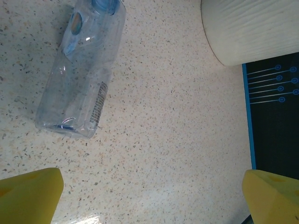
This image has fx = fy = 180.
Input: Between point x=264, y=165 and point x=15, y=75, what's closest to the camera?
A) point x=15, y=75
B) point x=264, y=165
Output: A) point x=15, y=75
Input: Measure how far point x=31, y=202 and point x=264, y=165 are from each other.
A) 710 mm
B) 450 mm
C) 286 mm
D) 181 mm
Output: A) 710 mm
Input: depth from camera for point x=62, y=14
A) 297 mm
B) 143 mm
C) 206 mm
Output: C) 206 mm
